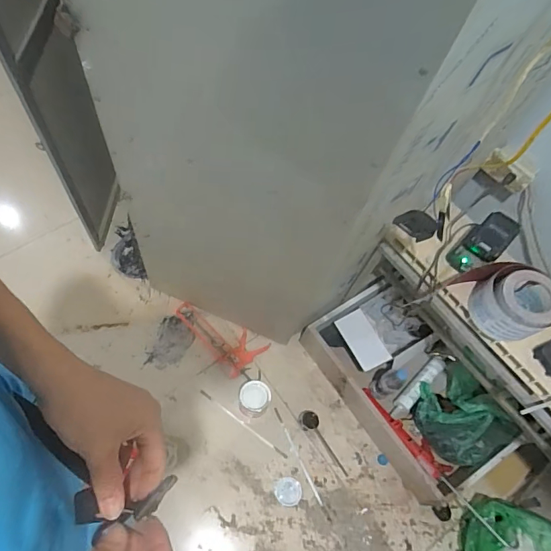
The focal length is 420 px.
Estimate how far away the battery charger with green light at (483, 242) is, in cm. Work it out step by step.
Endpoints: (509, 216), (456, 272)
Real size ~ 18.0 cm
Size in the image = sqrt((509 - 456)**2 + (272 - 216)**2) = 77 px
Depth = focal length * real size / size in the image = 420 * 18.0 / 77 = 98.2 cm
